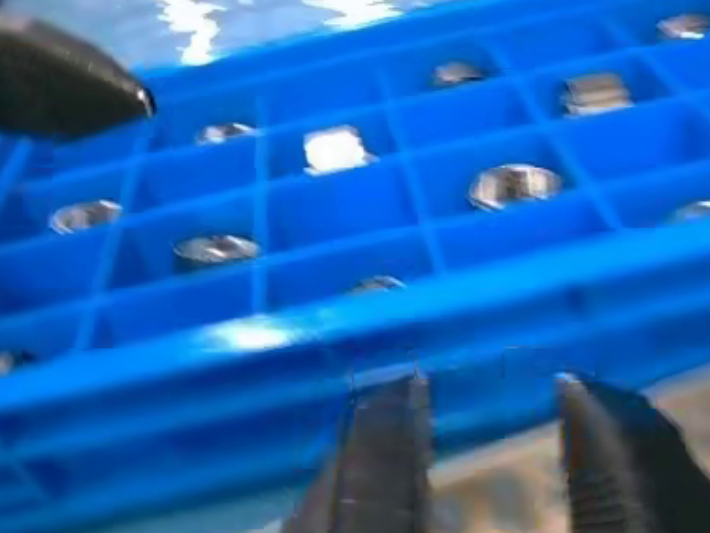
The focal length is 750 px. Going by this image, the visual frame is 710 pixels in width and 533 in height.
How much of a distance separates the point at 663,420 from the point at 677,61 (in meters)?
0.25

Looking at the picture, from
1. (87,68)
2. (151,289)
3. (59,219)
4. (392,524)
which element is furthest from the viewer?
(59,219)

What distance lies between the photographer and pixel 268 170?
0.29 meters

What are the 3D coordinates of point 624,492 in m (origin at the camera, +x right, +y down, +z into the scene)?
(0.027, 0.023, 0.071)

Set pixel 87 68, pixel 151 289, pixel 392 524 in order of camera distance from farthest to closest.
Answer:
pixel 151 289, pixel 87 68, pixel 392 524

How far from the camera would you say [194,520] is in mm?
199

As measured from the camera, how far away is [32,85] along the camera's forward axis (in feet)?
0.55

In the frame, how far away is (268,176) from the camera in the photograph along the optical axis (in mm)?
290

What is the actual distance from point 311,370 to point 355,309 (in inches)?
0.84

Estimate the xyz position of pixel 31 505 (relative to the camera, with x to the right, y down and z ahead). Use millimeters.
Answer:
(-87, 64, 199)

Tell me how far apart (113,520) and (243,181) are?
145 millimetres

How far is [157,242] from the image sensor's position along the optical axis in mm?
264

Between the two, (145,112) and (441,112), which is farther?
(441,112)

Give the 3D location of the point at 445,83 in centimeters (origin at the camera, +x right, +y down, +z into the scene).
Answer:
(3.9, -7.9, 32.6)

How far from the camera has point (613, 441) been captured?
0.257 feet

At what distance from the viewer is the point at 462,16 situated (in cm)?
32.3

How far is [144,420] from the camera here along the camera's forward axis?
0.607 feet

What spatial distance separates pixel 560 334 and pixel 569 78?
0.15 m

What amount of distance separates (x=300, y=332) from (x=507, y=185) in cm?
10.8

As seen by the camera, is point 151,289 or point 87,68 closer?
point 87,68

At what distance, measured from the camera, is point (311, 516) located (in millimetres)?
70

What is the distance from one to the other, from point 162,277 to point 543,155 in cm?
14.0
